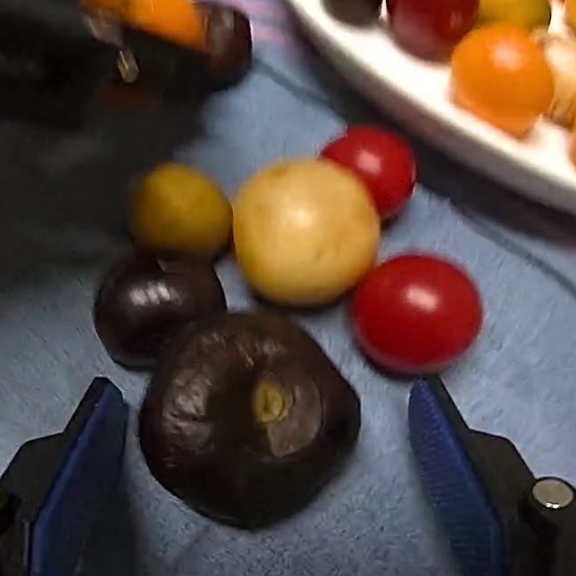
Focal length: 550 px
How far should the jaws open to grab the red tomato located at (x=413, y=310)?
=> It's about 31mm across.
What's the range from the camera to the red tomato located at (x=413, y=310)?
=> I'd estimate 124mm.
